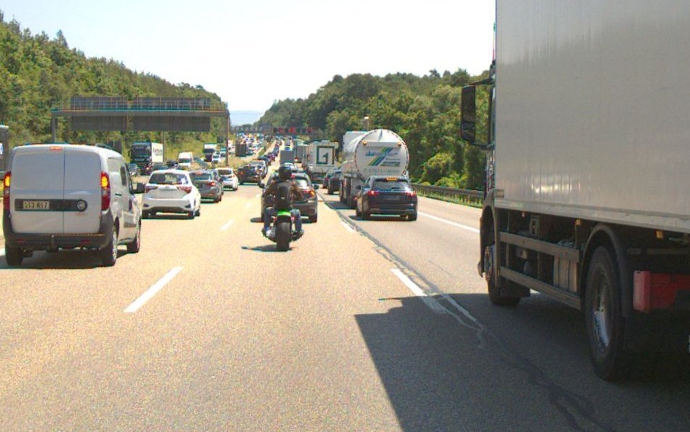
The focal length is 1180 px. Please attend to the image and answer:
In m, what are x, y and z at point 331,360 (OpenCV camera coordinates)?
(-0.11, 1.12, 9.64)

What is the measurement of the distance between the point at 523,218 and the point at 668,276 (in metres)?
5.07

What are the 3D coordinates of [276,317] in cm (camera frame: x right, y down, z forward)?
(-73, 102, 1253)

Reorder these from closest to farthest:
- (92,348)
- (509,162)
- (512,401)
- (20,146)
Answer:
1. (512,401)
2. (92,348)
3. (509,162)
4. (20,146)

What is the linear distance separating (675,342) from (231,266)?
1149 cm

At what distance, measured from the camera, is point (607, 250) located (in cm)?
930

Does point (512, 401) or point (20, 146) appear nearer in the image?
point (512, 401)

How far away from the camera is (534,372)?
365 inches

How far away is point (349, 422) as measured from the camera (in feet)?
23.9

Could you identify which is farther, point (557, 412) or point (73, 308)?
point (73, 308)

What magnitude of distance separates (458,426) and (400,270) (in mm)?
11506

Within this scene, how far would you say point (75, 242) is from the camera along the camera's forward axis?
57.3 feet

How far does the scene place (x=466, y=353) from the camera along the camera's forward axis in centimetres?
1018

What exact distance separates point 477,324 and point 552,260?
1.27 m

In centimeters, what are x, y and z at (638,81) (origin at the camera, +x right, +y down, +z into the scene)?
(200, -88, 805)

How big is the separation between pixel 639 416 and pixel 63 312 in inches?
277

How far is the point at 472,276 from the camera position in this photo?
17878 mm

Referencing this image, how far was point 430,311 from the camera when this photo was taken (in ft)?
43.4

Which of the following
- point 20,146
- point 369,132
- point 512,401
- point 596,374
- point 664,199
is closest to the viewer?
point 664,199

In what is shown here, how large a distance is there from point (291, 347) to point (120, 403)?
2742 millimetres

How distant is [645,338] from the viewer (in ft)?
27.0

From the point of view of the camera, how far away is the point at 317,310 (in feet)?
42.9

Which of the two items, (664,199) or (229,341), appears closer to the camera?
(664,199)
